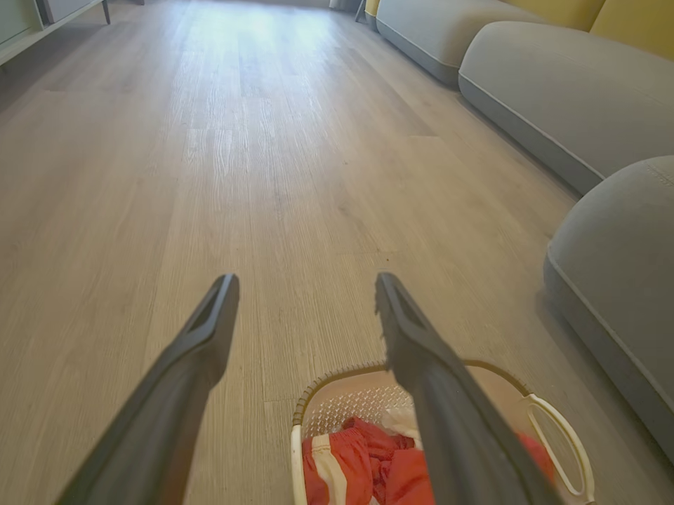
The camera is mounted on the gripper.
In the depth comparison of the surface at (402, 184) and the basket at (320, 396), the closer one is the basket at (320, 396).
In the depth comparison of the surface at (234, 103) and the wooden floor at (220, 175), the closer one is the wooden floor at (220, 175).
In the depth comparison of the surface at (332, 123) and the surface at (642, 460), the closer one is the surface at (642, 460).
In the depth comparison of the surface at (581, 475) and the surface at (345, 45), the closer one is the surface at (581, 475).
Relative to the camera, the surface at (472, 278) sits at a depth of 31.8 inches.
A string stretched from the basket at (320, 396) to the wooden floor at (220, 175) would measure 29.0 inches.
